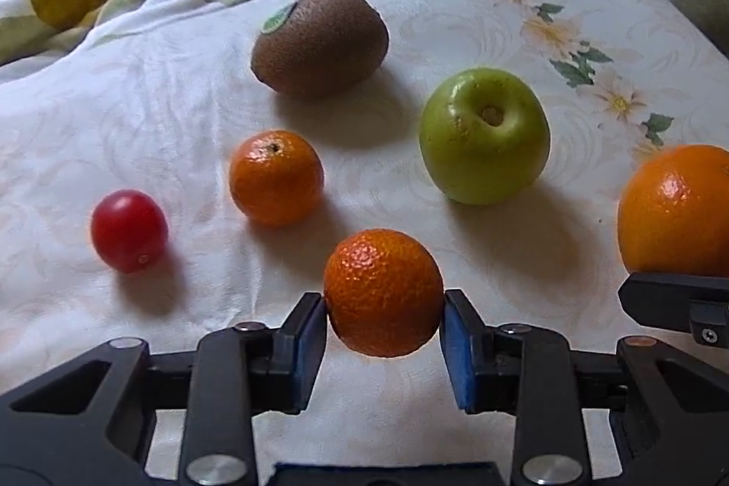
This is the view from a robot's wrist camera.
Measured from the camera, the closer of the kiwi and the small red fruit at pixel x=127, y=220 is the small red fruit.
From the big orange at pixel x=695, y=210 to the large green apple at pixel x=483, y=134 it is 7.9 centimeters.
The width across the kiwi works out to 6.1 centimeters.
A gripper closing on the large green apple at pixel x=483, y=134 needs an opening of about 4.9 centimeters.
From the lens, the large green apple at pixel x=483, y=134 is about 19.9 centimeters away.
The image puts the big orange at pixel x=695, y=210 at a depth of 15.6 centimeters.
